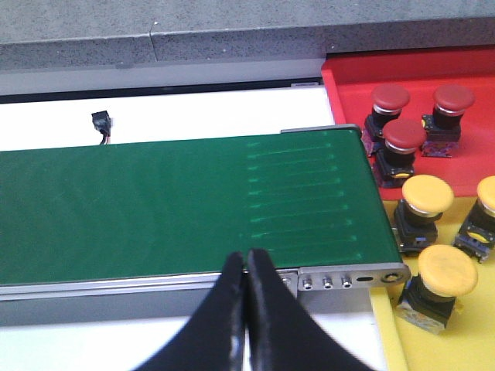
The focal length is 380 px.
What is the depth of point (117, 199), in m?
0.332
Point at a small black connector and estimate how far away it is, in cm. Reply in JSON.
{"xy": [102, 121], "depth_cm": 49.8}
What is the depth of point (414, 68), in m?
0.515
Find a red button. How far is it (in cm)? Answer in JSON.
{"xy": [390, 97], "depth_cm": 39.2}
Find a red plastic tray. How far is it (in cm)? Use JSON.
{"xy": [351, 75], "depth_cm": 52.3}
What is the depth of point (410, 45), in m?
0.483
